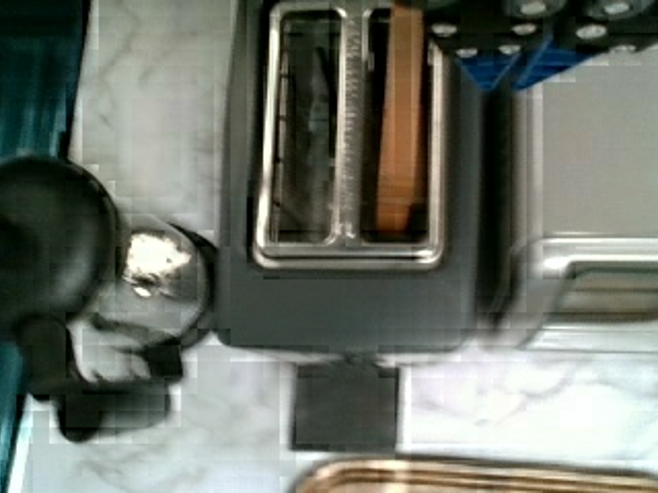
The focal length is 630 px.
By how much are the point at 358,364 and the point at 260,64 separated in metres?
0.171

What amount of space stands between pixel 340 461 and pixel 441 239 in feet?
0.735

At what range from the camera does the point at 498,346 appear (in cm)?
47.7

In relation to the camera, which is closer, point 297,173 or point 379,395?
point 379,395

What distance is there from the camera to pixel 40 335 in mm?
325

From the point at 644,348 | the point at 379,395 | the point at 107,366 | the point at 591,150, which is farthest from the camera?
the point at 107,366

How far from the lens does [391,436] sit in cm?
33.9

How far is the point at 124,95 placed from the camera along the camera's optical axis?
22.07 inches

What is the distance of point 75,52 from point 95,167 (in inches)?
4.44

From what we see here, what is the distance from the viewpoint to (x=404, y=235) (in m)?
0.331

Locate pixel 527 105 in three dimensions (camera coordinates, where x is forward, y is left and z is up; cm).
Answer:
(29.8, -9.5, 6.8)

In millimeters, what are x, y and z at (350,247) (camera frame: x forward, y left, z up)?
(323, -11, -1)

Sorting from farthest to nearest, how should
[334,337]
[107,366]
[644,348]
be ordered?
[107,366] > [644,348] > [334,337]

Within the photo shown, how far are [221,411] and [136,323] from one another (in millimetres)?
118

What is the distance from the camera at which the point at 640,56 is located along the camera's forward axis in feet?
0.960

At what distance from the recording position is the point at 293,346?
0.316 metres

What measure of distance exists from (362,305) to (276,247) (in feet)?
0.179

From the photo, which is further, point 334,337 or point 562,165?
point 334,337

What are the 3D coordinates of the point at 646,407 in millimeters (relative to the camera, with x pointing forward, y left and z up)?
(455, -234, -119)

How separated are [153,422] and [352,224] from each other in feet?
0.580

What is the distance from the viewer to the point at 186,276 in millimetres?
462

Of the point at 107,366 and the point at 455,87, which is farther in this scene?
the point at 107,366

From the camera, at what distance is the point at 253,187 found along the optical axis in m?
0.337
